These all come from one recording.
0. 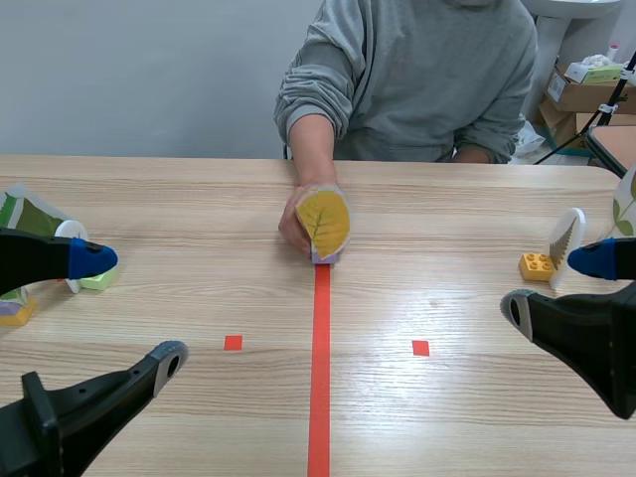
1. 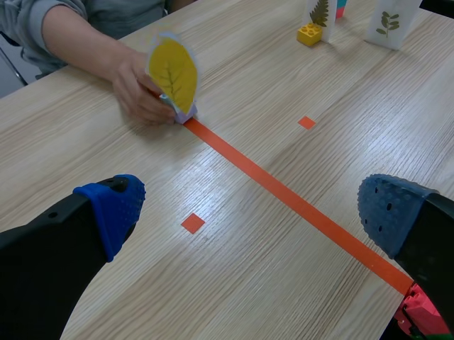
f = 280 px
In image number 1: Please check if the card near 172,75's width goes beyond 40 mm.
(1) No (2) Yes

2

